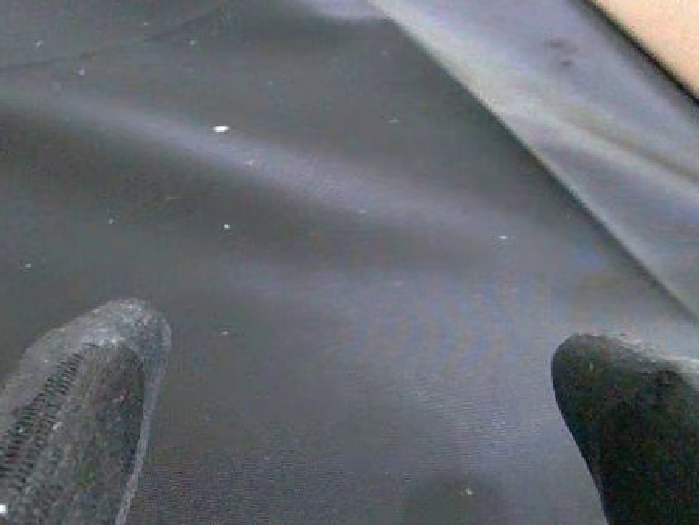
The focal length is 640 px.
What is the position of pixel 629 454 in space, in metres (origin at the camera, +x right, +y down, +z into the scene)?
(0.037, 0.025, 0.085)

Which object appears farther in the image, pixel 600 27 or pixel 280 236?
pixel 600 27

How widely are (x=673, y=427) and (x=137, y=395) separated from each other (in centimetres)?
6.7

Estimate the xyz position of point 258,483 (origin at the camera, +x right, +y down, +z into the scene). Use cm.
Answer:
(-1.7, 4.2, 12.1)

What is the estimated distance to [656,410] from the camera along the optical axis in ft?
0.26

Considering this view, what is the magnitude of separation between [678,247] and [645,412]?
4.38 inches

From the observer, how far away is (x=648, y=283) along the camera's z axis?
168mm

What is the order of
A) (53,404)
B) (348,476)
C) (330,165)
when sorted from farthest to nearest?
(330,165) → (348,476) → (53,404)

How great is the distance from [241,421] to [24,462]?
70mm

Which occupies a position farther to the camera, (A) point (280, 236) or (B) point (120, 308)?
(A) point (280, 236)

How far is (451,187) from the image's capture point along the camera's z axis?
0.18m

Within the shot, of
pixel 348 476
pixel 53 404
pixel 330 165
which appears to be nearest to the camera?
pixel 53 404

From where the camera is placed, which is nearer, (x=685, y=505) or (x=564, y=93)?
(x=685, y=505)

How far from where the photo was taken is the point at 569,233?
17.6cm

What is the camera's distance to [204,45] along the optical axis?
0.21 m

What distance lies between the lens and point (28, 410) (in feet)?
0.21

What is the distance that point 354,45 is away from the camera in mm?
219

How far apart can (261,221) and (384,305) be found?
3.9 cm

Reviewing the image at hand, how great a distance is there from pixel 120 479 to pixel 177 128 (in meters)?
0.12

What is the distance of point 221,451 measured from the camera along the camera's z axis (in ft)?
0.41

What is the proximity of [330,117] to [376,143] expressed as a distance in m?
0.02

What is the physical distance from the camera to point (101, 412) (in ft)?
0.24

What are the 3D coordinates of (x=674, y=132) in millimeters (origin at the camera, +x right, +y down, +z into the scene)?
(104, -42, 205)
